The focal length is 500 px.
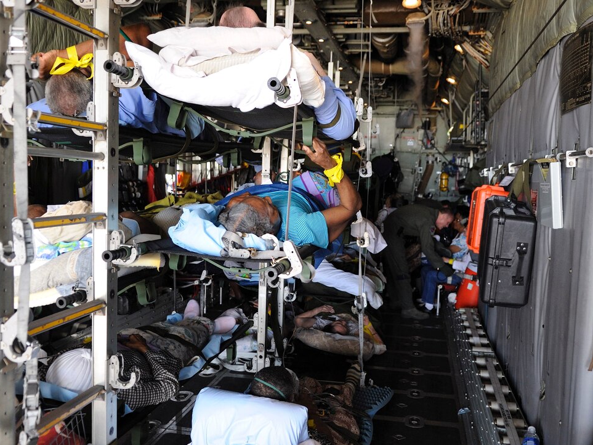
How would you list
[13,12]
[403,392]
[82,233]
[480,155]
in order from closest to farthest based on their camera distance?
[13,12] < [82,233] < [403,392] < [480,155]

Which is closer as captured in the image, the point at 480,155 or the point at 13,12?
the point at 13,12

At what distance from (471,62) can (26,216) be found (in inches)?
309

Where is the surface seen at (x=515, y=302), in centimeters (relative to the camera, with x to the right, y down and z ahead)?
(174, 64, 393)

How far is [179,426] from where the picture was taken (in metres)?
4.31

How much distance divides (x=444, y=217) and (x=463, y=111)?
3693mm

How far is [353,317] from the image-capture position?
6288mm

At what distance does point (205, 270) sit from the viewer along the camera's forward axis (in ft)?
16.4

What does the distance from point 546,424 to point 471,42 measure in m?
5.90

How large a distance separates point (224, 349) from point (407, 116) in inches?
426

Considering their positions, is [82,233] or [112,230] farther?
[82,233]

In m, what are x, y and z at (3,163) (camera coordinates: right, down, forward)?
(-1.09, -0.22, 1.87)

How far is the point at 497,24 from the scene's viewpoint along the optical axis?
21.2ft

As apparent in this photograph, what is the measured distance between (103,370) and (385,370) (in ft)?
12.4

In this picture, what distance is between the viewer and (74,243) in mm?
3344

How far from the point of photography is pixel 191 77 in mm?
2515

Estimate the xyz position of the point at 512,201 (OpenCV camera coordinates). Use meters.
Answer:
(1.76, -0.17, 4.04)

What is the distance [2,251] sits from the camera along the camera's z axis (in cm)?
184

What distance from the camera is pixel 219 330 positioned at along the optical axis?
17.2ft

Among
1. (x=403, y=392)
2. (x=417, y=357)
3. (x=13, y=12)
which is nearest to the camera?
(x=13, y=12)

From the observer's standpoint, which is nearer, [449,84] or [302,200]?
[302,200]

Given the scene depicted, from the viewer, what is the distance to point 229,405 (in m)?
2.86

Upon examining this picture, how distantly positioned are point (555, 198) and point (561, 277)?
0.52m
